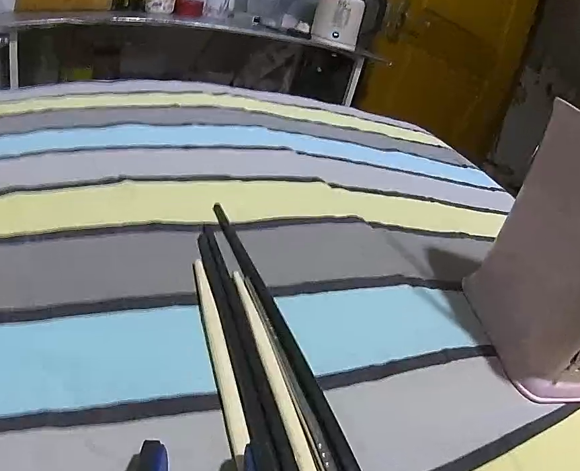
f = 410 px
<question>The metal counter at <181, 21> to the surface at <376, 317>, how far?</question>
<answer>1.030 m</answer>
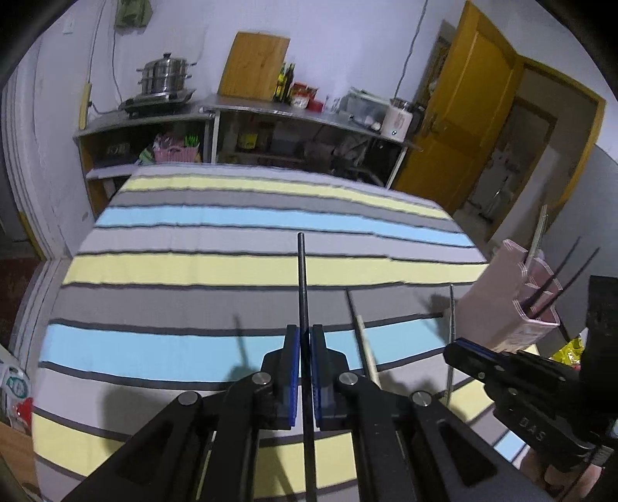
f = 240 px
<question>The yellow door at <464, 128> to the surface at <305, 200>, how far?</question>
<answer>1.561 m</answer>
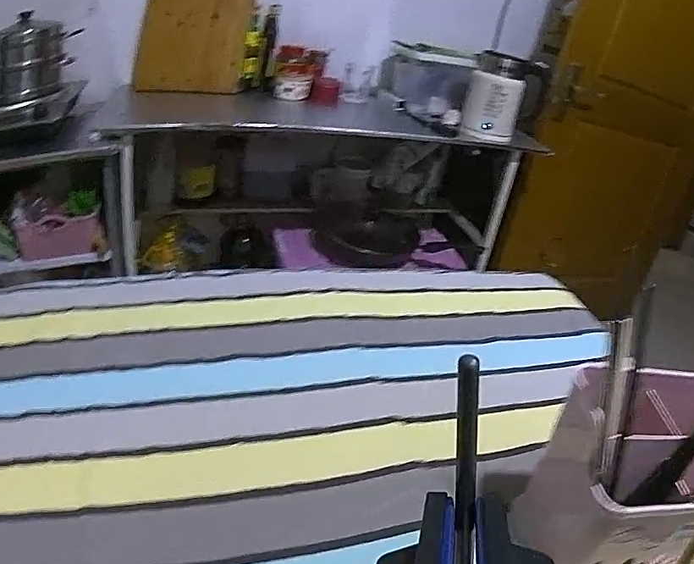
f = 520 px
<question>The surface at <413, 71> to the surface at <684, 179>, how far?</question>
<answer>1.171 m</answer>
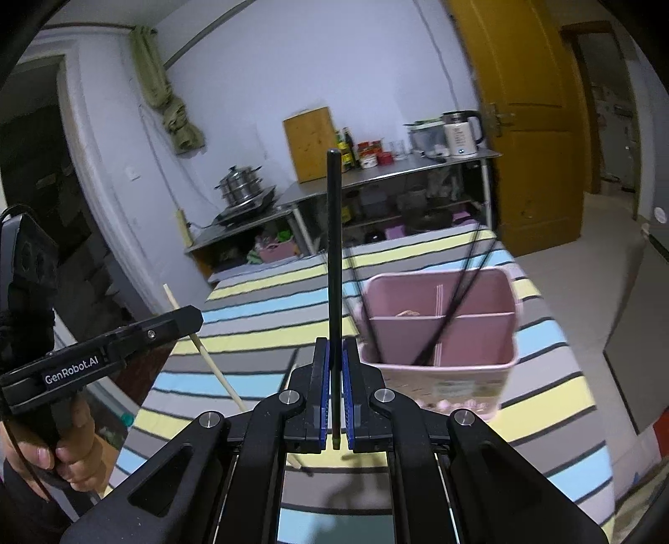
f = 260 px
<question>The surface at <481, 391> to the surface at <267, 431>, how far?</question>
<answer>0.210 m</answer>
